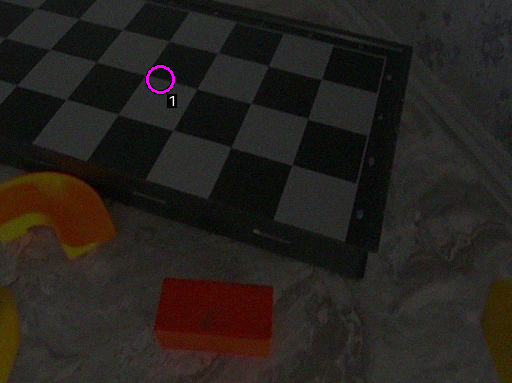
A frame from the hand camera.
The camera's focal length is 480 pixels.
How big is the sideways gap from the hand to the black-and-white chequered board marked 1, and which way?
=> 2.4 inches to the left
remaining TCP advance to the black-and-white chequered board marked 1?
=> 9.8 inches
